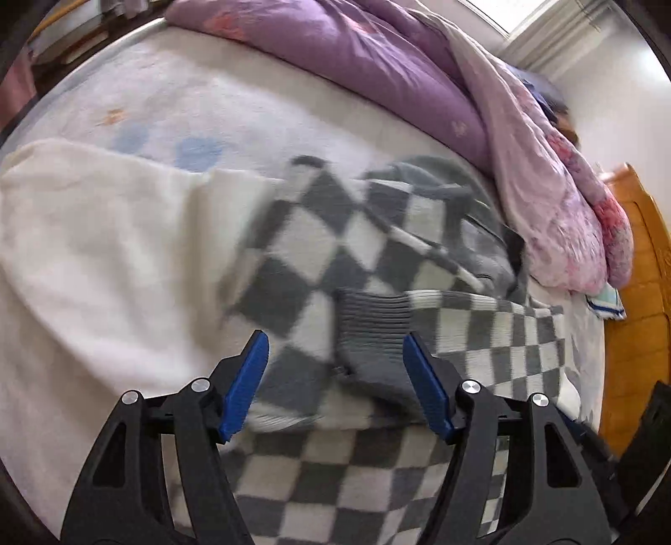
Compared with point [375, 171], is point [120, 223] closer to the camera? Yes
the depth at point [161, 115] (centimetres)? Depth: 21cm.
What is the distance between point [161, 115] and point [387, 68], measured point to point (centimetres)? roughly 36cm
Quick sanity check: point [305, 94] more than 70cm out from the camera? No
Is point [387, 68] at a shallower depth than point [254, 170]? No
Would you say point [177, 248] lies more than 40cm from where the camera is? No
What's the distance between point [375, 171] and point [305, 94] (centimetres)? About 16cm.
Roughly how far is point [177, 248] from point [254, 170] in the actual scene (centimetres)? 11cm
